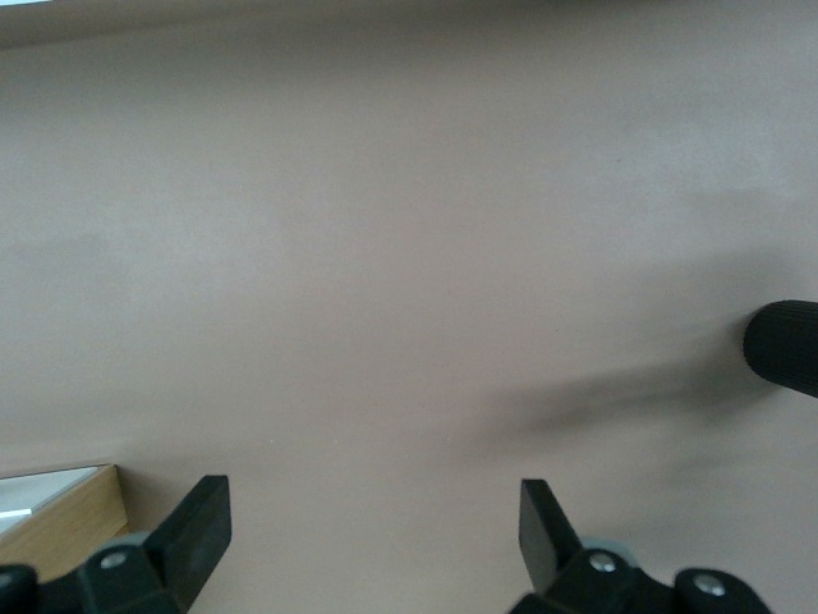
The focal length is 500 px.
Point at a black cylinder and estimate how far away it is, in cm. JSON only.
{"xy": [782, 349], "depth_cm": 49.7}
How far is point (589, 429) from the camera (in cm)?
57.0
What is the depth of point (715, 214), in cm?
54.2
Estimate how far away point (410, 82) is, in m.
0.532
